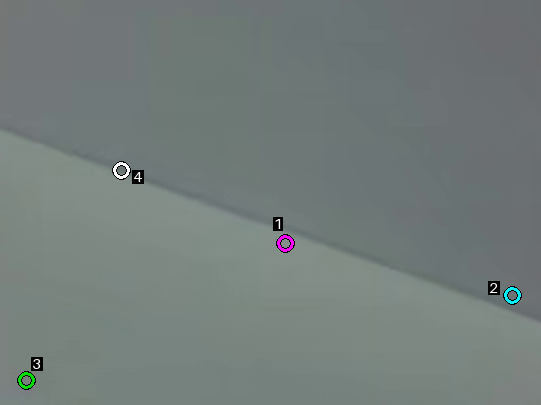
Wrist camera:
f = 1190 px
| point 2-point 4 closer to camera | Point 2 |
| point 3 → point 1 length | 75 mm |
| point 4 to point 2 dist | 113 mm |
